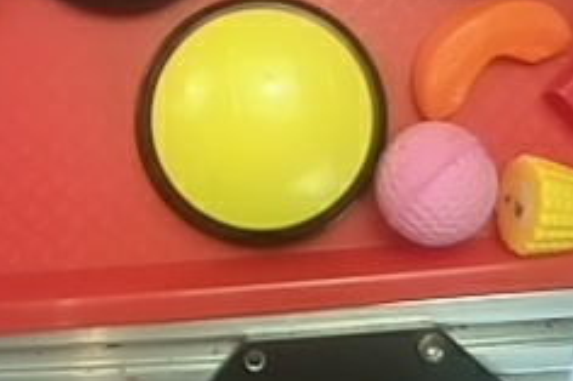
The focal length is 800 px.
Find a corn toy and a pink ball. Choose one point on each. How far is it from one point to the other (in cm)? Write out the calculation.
Corn toy: pixel (557, 207), depth ~ 26.2 cm
Pink ball: pixel (435, 183), depth ~ 25.8 cm
Difference in the image plane ~ 4.2 cm
Depth difference = 26.2 - 25.8 = 0.4 cm
Distance = sqrt(difference in the image plane**2 + depth difference**2) = sqrt(4.2**2 + 0.4**2) = 4.2 cm
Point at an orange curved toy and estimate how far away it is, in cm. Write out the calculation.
Location: (486, 57)
Edges: (413, 88), (554, 7)
Apparent size = sqrt((554 - 413)**2 + (88 - 7)**2) = 163 px
Real size ~ 5.8 cm
Depth = focal length * real size / apparent size = 800 * 5.8 / 163 = 28.5 cm
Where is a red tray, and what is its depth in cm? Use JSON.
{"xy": [32, 248], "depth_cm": 28.7}
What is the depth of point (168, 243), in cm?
28.7
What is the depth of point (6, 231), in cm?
28.7
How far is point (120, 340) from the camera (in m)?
0.287
